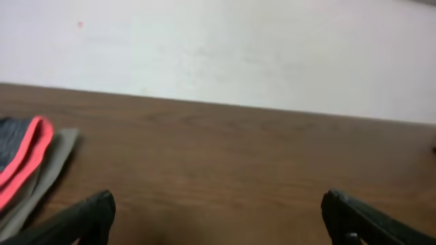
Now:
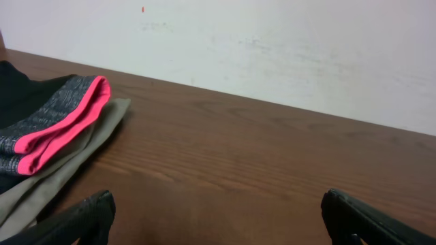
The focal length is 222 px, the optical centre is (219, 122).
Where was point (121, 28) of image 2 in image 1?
[58, 44]
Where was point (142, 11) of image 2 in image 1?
[79, 25]
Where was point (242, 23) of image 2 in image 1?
[186, 32]
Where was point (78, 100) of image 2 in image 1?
[15, 149]
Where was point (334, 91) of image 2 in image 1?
[281, 89]
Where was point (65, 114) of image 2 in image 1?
[2, 167]
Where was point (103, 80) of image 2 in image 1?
[41, 121]
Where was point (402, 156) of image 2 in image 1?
[339, 144]
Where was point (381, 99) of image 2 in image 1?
[322, 92]
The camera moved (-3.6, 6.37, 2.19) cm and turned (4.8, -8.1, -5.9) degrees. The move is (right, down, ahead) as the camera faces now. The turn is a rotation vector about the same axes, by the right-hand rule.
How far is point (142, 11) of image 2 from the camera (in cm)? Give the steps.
In image 1: (79, 25)
Lens distortion: small
Corrected for the turn = (79, 25) rotated by (-4.8, 8.1, 5.9) degrees = (132, 41)
Shift in y = 41 − 11 = 30 px
Pixels from centre = 41 − 122 = -81 px
Depth = (focal length × move down − pixels from centre × move ahead) / shift = (222 × 6.37 − (-81) × 2.19) / 30 = (1414.14 − (-177.39)) / 30 = 1591.53 / 30 = 53.1 cm
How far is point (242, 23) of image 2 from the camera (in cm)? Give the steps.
In image 1: (186, 32)
Lens distortion: small
Corrected for the turn = (186, 32) rotated by (-4.8, 8.1, 5.9) degrees = (226, 52)
Shift in y = 52 − 23 = 29 px
Pixels from centre = 52 − 122 = -70 px
Depth = (focal length × move down − pixels from centre × move ahead) / shift = (222 × 6.37 − (-70) × 2.19) / 29 = (1414.14 − (-153.3)) / 29 = 1567.44 / 29 = 54.0 cm
